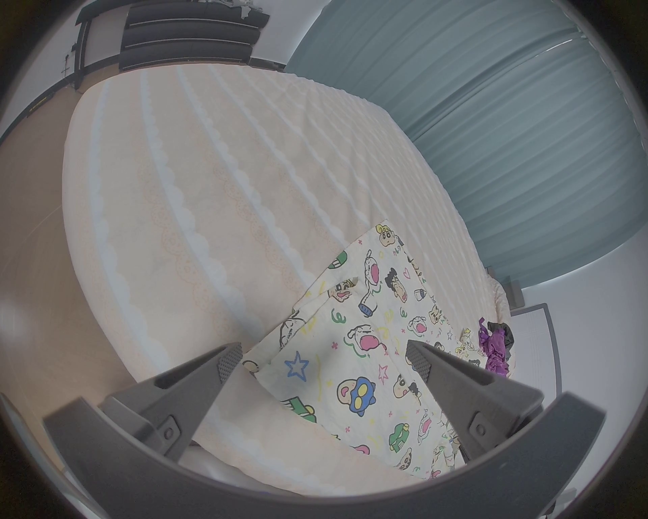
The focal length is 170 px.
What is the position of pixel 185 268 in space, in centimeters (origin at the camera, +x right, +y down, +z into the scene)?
(-11.6, 0.8, 12.4)

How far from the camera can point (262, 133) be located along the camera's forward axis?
0.23 meters

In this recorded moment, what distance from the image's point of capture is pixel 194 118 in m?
0.17

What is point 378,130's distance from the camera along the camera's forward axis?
1.923 ft

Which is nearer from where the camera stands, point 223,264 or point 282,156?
point 223,264

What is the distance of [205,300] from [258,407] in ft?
0.33

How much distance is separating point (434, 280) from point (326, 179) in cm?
34.2

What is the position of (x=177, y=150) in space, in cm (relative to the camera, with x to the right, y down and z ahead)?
(-16.8, -12.6, 14.4)

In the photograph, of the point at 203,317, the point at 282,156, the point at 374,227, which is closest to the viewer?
the point at 203,317

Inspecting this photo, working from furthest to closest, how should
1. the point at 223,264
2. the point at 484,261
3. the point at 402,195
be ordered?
the point at 484,261, the point at 402,195, the point at 223,264

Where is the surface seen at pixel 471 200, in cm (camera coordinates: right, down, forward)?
(119.5, -47.2, 111.0)

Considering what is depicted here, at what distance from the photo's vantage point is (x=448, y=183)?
115.4cm

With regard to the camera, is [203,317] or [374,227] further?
[374,227]

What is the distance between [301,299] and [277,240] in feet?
0.22

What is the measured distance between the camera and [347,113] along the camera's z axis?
483 mm

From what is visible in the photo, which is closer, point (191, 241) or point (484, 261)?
point (191, 241)

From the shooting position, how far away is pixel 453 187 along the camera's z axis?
1.15 m

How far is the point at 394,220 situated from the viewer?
0.35 metres

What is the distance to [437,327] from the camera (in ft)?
1.06

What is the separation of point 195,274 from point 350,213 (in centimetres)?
22.8

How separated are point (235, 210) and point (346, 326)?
173 millimetres

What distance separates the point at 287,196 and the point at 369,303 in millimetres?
171

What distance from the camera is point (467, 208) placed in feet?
3.79
